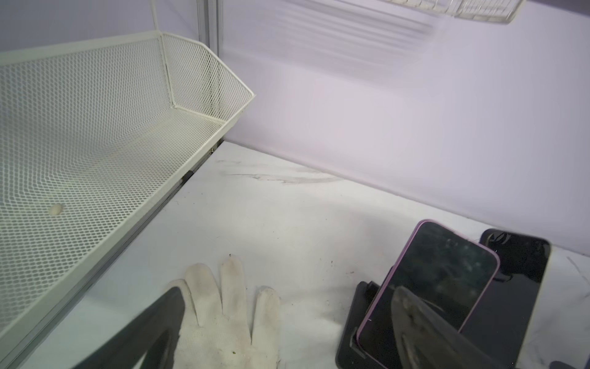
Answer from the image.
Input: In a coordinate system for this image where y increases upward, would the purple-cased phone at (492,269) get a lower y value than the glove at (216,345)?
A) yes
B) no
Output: B
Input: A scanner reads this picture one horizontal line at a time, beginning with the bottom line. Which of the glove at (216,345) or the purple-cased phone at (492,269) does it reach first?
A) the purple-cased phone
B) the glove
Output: B
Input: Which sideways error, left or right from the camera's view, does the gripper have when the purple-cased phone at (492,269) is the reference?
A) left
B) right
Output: A
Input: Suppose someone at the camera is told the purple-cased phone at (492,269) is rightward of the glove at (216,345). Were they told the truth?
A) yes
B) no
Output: A
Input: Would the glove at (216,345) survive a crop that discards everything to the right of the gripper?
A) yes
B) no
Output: A
